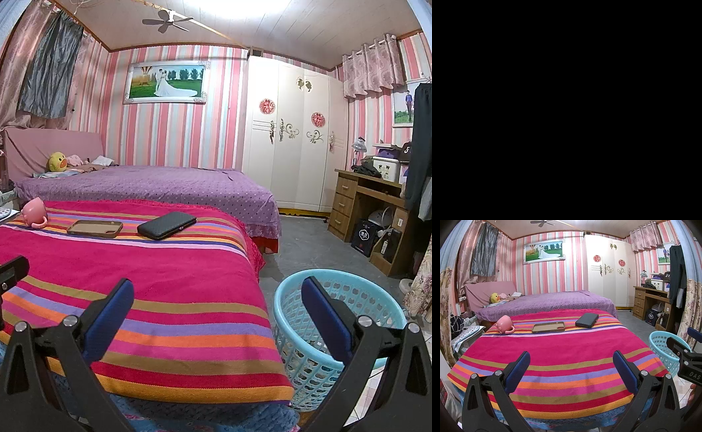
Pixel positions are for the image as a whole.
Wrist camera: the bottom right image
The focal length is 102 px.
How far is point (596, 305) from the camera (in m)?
1.179
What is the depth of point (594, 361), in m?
0.248
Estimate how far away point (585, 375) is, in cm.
20.9
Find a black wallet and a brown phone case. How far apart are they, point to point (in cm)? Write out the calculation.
Black wallet: pixel (587, 320), depth ≈ 48.0 cm
Brown phone case: pixel (548, 327), depth ≈ 45.8 cm
Difference across the image ≈ 18.4 cm
Depth difference = 48.0 − 45.8 = 2.2 cm
Total distance = √(difference across the image² + depth difference²) = √(18.4² + 2.2²) = 18.5 cm
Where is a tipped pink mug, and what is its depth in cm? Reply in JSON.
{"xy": [504, 324], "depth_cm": 39.3}
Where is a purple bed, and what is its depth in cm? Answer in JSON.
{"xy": [546, 303], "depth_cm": 121.5}
